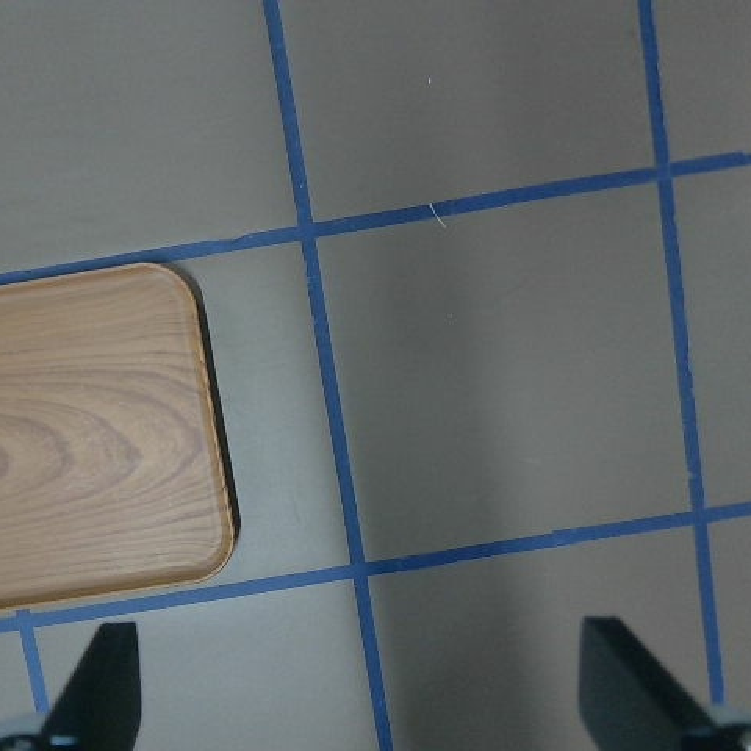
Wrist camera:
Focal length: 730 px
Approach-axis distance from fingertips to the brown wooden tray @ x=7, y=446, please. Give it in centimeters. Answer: 34.3 centimetres
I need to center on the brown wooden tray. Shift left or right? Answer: left
